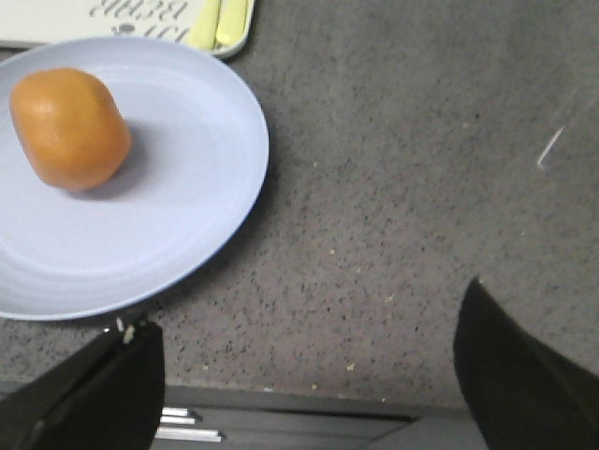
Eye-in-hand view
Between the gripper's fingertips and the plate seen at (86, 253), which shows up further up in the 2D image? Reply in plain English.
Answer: The plate seen at (86, 253) is further up in the 2D image.
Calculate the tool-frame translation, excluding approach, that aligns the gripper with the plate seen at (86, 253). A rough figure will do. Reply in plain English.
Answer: Go 134 mm left and 52 mm down.
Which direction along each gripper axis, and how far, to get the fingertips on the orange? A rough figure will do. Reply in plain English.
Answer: 126 mm left, 22 mm up and 154 mm forward.
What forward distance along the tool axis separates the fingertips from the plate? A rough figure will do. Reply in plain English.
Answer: The plate: 161 mm.
